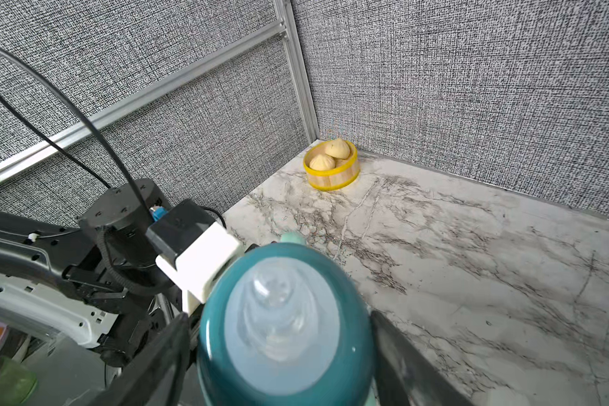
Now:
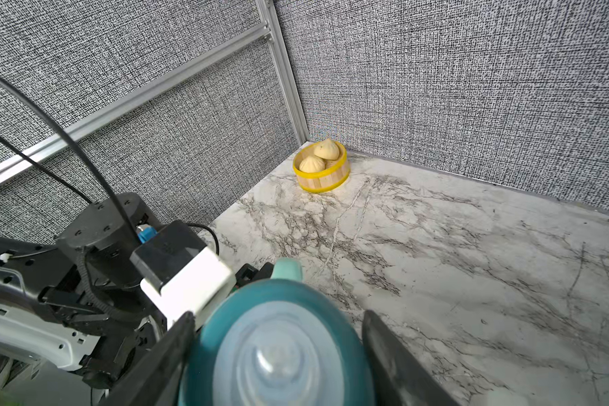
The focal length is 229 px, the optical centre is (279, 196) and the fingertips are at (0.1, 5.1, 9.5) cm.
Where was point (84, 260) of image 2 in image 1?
[104, 238]
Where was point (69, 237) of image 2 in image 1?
[90, 218]
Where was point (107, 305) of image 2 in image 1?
[125, 279]
